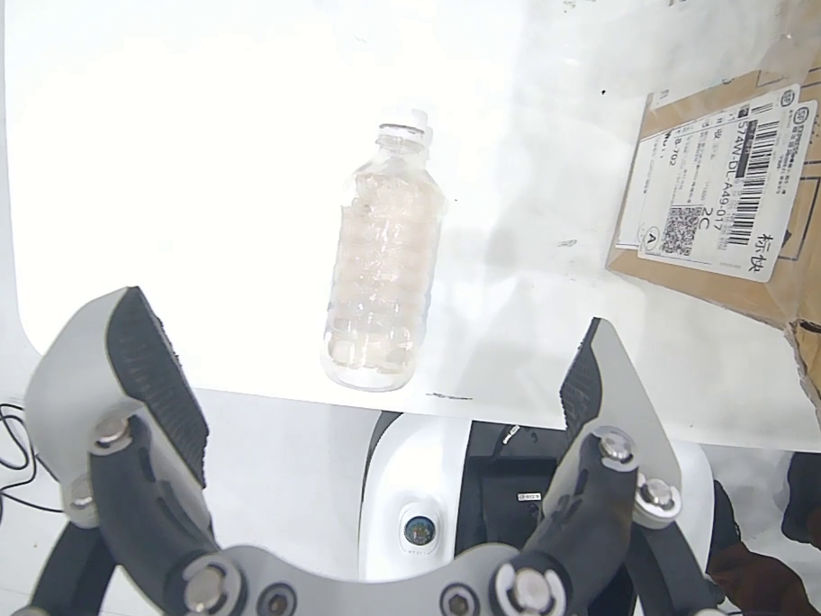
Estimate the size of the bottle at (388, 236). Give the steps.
Physical span ~ 20.0 cm
Endpoints: (363, 389), (409, 110)
Span in pixels = sqrt((409 - 363)**2 + (389 - 110)**2) = 283 px
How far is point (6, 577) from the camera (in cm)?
117.2
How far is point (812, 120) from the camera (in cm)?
15.3
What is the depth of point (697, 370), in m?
0.327
